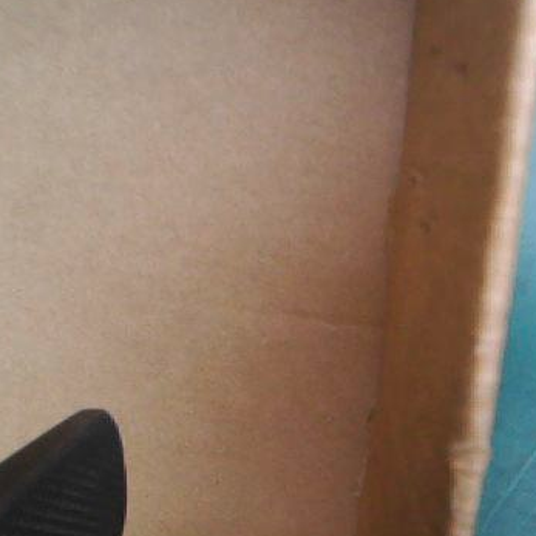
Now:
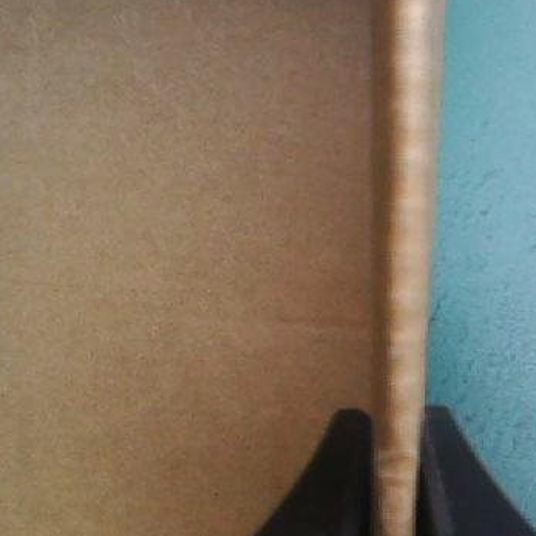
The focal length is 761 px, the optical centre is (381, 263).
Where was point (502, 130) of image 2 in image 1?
out of view
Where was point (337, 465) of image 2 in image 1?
on the gripper
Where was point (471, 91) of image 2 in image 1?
out of view
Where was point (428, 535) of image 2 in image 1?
on the gripper
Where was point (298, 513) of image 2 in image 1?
on the gripper
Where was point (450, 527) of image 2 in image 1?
on the gripper
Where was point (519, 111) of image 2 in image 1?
out of view
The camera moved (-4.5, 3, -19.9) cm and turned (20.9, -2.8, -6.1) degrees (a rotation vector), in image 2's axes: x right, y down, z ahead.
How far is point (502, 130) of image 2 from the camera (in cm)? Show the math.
Match in image 1: out of view, so can't triangulate
Depth ≈ 40.2 cm
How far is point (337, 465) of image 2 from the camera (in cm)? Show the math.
Match in image 1: it moves with the camera, so can't triangulate
Depth ≈ 9.8 cm
